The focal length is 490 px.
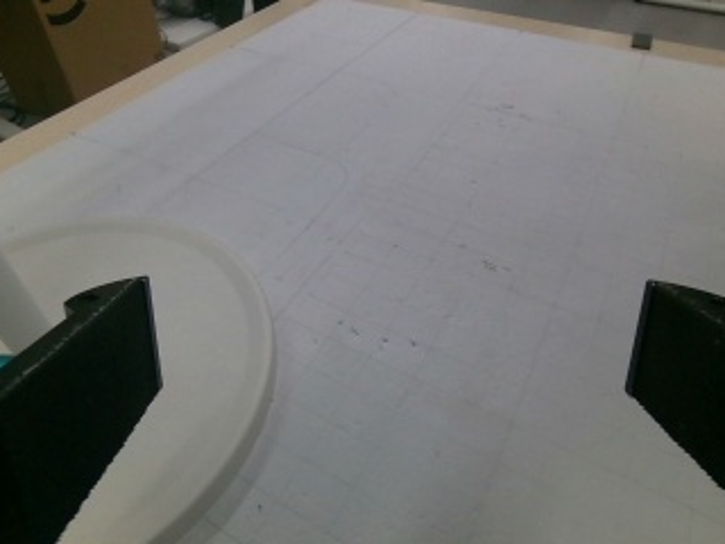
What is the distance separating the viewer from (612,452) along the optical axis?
21.5 cm

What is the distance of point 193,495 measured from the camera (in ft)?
0.606

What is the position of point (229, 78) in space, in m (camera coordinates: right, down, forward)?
(-0.128, -0.186, 0.467)

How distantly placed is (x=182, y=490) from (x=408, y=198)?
0.749 ft

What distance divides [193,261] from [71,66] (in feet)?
5.131

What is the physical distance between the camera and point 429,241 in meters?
0.309

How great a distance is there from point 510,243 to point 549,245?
24 millimetres

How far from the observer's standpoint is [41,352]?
2.64 inches

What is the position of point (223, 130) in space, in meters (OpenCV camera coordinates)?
(-0.114, -0.116, 0.398)

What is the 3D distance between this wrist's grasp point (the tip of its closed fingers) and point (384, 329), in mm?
146

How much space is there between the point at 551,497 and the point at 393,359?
90 millimetres

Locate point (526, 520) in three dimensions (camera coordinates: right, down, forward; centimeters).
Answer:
(6.4, 9.7, 19.4)

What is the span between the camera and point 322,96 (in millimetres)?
447

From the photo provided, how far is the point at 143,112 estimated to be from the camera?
16.39 inches

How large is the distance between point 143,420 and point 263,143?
0.801 ft

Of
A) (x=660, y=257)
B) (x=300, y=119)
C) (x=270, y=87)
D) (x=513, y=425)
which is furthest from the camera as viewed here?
(x=270, y=87)

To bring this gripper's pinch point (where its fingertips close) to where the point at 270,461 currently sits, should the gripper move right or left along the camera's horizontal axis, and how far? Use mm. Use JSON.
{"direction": "left", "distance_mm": 44}

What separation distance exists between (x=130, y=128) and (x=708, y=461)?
428mm

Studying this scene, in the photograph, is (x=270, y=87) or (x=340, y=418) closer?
(x=340, y=418)

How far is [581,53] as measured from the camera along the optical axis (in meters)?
0.543

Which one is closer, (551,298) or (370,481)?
(370,481)

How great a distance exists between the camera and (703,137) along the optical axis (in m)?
0.418

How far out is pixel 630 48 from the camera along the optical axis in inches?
21.96

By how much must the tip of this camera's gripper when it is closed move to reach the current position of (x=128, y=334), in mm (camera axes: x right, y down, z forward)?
(-48, 4, -27)

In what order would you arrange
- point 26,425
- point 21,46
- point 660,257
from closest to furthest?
point 26,425
point 660,257
point 21,46

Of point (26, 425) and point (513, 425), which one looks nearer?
point (26, 425)

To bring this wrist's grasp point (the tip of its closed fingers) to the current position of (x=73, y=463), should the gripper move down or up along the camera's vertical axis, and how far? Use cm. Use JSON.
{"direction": "down", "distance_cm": 2.1}
